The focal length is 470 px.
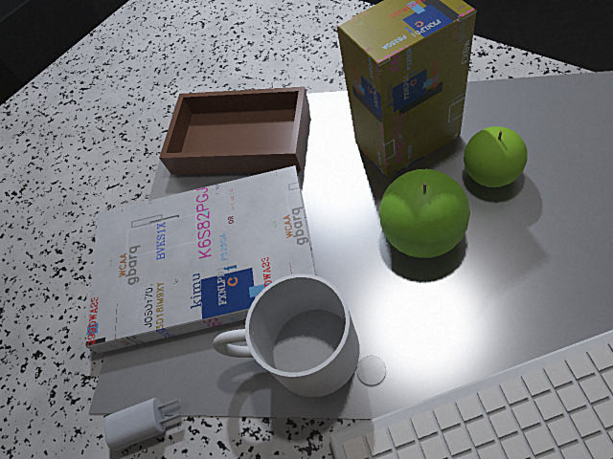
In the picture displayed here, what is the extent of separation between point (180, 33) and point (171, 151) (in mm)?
246

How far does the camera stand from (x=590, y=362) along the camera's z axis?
0.365 metres

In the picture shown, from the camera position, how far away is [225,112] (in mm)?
599

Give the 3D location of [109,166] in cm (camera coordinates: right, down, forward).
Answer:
(-24.0, -7.7, 59.6)

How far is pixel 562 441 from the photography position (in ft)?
1.115

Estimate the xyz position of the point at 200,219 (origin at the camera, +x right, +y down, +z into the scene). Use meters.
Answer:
(-0.110, -0.011, 0.501)

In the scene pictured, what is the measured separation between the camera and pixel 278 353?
0.431 metres

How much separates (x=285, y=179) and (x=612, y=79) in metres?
0.386

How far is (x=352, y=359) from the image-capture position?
391 millimetres

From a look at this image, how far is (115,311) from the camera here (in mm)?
466

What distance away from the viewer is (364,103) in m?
0.446

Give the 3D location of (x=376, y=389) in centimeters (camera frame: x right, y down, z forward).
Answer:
(6.0, 13.7, 40.2)

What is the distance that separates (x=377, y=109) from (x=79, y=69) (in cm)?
49.6

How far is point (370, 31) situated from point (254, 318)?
0.256 m

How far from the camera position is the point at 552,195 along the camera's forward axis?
459mm

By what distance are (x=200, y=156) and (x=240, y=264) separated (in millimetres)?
143

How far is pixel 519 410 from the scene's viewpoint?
35.6cm

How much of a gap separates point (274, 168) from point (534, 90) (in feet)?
1.025
